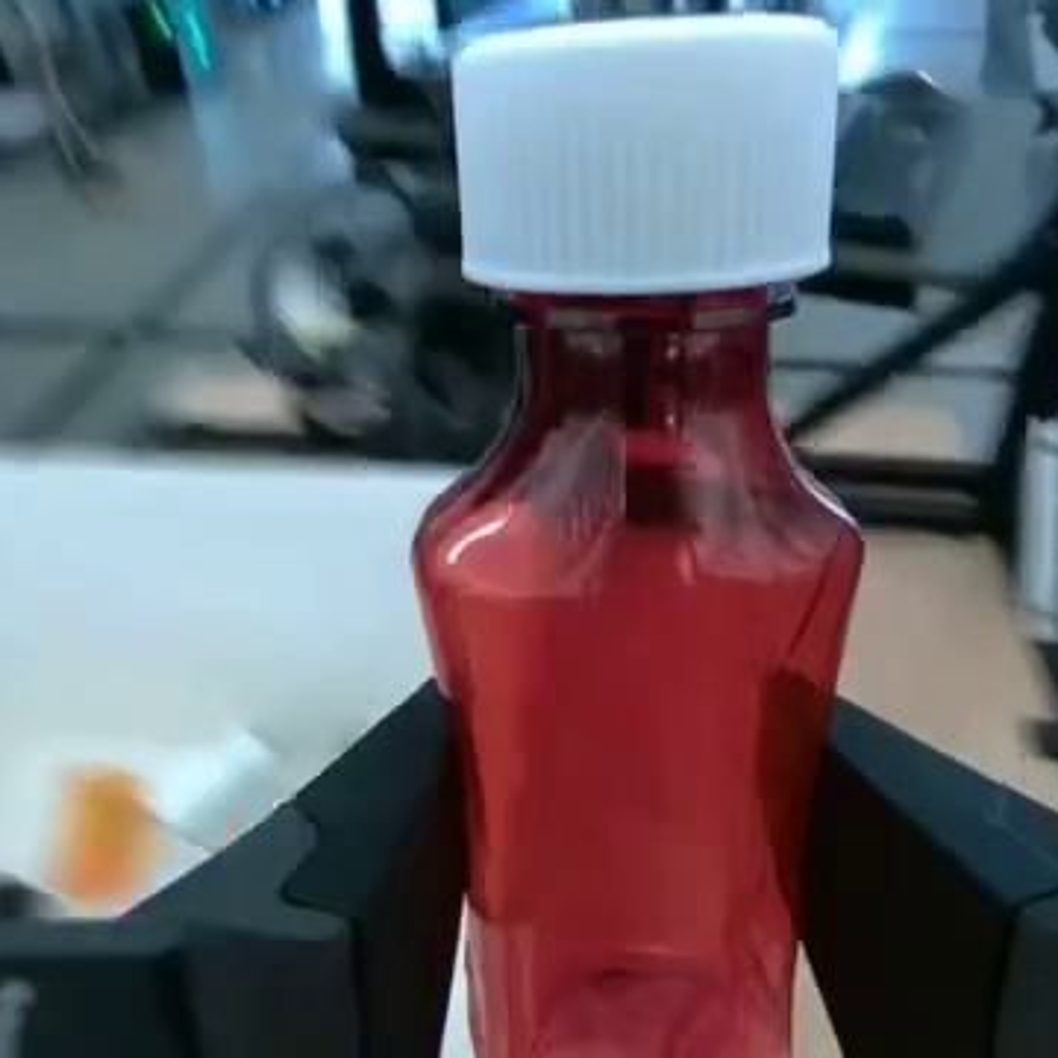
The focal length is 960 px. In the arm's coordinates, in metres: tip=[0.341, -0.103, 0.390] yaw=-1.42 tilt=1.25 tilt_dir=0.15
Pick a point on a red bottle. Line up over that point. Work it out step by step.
Red bottle: pixel (642, 589)
Spot straight below the gripper: (604, 704)
Offset right in the picture ≈ 0.000 m
Offset up in the picture ≈ -0.015 m, ignoring height (the point only appears above the landing spot because of the viewpoint)
Picture right, in the arm's axes = (cos(yaw), sin(yaw)) = (cos(-1.42), sin(-1.42)) = (0.150, -0.989)
Picture up, in the arm's axes = (-sin(yaw), cos(yaw)) = (0.989, 0.150)
Move = offset right · picture right + offset up · picture up = 0.000 · (0.150, -0.989) + (-0.015) · (0.989, 0.150) = (-0.015, -0.002) m
New position = tip + move = (0.341, -0.103) + (-0.015, -0.002) = (0.326, -0.105) m
Distance to move = √((-0.015)² + (-0.002)²) = 0.015 m
Lined up before moving (within 0.02 m)? 0.015 < 0.02, so yes
